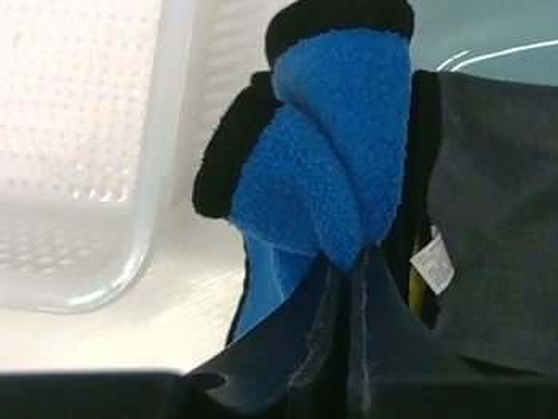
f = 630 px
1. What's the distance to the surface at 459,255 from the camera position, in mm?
290 millimeters
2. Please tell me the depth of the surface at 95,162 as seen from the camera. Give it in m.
0.385 meters
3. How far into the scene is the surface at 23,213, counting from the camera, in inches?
15.5 inches
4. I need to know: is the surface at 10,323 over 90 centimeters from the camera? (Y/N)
N
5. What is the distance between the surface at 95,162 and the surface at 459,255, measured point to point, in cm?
21.8 centimeters
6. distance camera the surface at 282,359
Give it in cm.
8.4 centimeters
